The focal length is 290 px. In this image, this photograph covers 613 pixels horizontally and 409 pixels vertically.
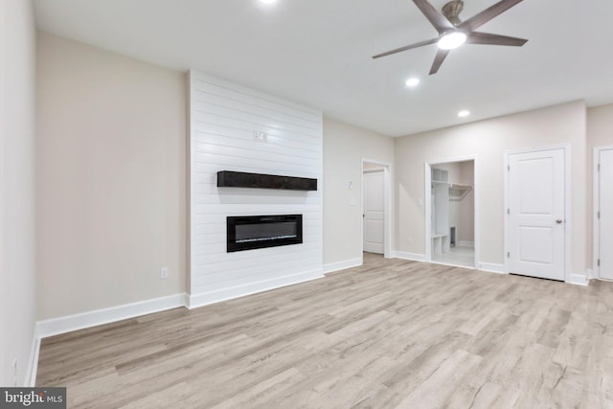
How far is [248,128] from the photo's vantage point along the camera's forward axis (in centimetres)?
394

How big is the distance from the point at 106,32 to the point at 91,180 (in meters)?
1.42

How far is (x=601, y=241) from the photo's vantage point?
15.0 ft

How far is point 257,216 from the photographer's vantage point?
4004 millimetres

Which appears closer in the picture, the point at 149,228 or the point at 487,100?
the point at 149,228

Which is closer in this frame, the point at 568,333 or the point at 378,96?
the point at 568,333

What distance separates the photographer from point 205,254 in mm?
3512

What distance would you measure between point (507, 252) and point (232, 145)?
4.93 m

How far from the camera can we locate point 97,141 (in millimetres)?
2918

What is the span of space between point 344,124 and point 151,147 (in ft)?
11.6

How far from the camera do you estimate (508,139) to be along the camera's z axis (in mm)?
5031

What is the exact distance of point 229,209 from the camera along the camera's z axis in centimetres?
373

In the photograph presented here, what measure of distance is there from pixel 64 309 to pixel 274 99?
3.49 metres

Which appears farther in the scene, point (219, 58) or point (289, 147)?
point (289, 147)

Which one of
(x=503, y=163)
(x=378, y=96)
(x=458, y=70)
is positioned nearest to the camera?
(x=458, y=70)

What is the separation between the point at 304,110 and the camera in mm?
4637

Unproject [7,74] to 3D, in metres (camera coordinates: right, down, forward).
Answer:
(-1.33, -0.58, 1.27)

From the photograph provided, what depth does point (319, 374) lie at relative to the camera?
2.06 m

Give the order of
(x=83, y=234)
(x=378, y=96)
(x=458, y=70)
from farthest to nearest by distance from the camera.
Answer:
(x=378, y=96), (x=458, y=70), (x=83, y=234)

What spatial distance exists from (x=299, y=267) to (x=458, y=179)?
6.16m

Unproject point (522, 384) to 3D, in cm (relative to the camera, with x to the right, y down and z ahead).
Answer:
(146, 122, 194)

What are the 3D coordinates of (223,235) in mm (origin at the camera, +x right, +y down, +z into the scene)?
(-1060, 392, 3666)

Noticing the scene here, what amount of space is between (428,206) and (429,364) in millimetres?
4422
